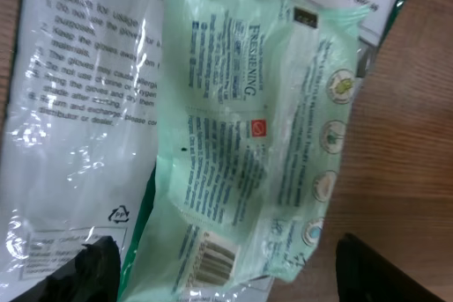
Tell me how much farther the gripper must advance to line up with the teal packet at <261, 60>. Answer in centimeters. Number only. 2.0
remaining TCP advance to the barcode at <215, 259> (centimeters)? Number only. 0.5
